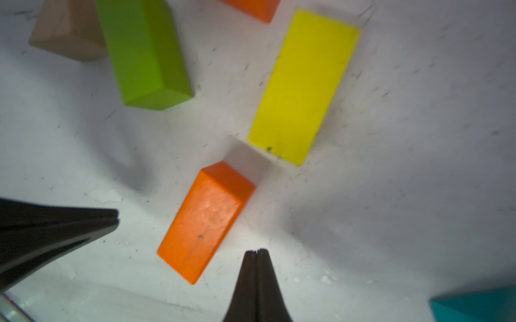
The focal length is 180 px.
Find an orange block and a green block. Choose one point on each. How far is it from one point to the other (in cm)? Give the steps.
Orange block: at (221, 191), depth ≈ 9.5 cm
Green block: at (137, 22), depth ≈ 9.6 cm
Offset in the image plane ≈ 9.5 cm
Depth offset = 9.6 - 9.5 = 0.1 cm
Straight-line distance = sqrt(offset in the image plane^2 + depth offset^2) = sqrt(9.5^2 + 0.1^2) = 9.5 cm
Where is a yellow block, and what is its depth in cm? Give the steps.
Pixel: (321, 40)
Edges: (271, 75), (332, 98)
Size in the image = sqrt((332 - 271)^2 + (98 - 75)^2) = 65 px
Physical size ≈ 3.0 cm
Depth = focal length * physical size / size in the image = 180 * 3.0 / 65 = 8.3 cm
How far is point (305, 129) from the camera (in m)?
0.087
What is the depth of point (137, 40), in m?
0.097
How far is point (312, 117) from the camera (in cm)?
8.6
